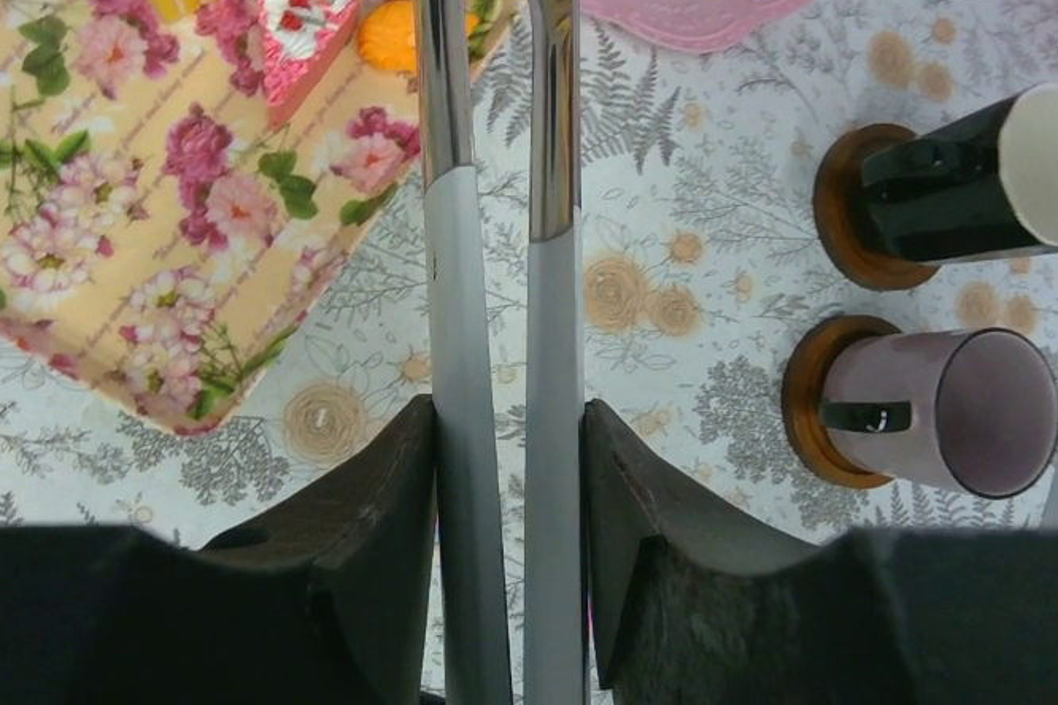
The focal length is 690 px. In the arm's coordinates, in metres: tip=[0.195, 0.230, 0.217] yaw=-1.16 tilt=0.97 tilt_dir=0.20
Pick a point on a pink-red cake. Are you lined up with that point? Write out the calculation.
Pink-red cake: pixel (308, 5)
Where the gripper would land if it went straight down: (511, 416)
Gap right in the image ≈ -0.045 m
Gap up in the image ≈ 0.175 m
Image right, in the arm's axes = (cos(yaw), sin(yaw)) = (cos(-1.16), sin(-1.16)) = (0.399, -0.917)
Image up, in the arm's axes = (-sin(yaw), cos(yaw)) = (0.917, 0.399)
Move = gap right * image right + gap up * image up = -0.045 * (0.399, -0.917) + 0.175 * (0.917, 0.399) = (0.143, 0.111) m
New position = tip + move = (0.195, 0.230) + (0.143, 0.111) = (0.338, 0.341) m
Distance to move = sqrt(0.143^2 + 0.111^2) = 0.181 m
Lined up (within 0.02 m)? 0.181 >= 0.02, so no
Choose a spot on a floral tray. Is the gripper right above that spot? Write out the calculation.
Floral tray: pixel (75, 188)
Where the gripper would land if it went straight down: (511, 416)
Gap right in the image ≈ -0.147 m
Gap up in the image ≈ 0.094 m
Image right, in the arm's axes = (cos(yaw), sin(yaw)) = (cos(-1.16), sin(-1.16)) = (0.399, -0.917)
Image up, in the arm's axes = (-sin(yaw), cos(yaw)) = (0.917, 0.399)
Move = gap right * image right + gap up * image up = -0.147 * (0.399, -0.917) + 0.094 * (0.917, 0.399) = (0.028, 0.172) m
New position = tip + move = (0.195, 0.230) + (0.028, 0.172) = (0.223, 0.402) m
Distance to move = sqrt(0.028^2 + 0.172^2) = 0.174 m
Lined up (within 0.02 m)? 0.174 >= 0.02, so no
